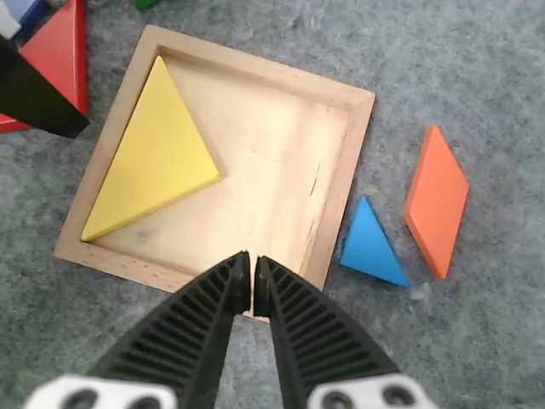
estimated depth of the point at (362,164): 0.194 meters.
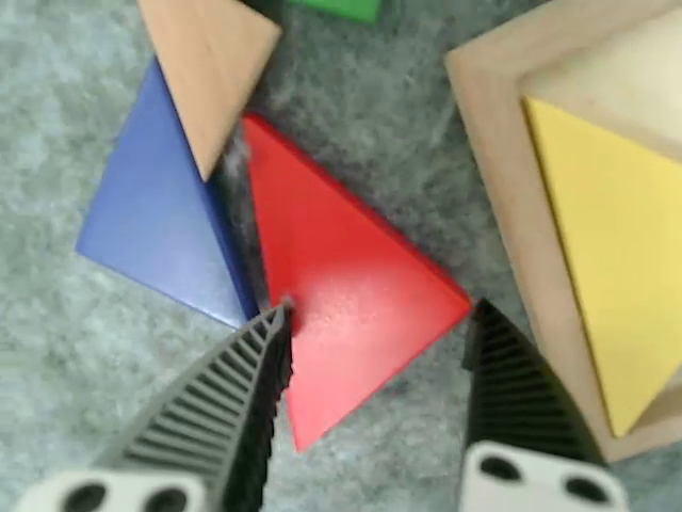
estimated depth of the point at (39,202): 0.111 meters.
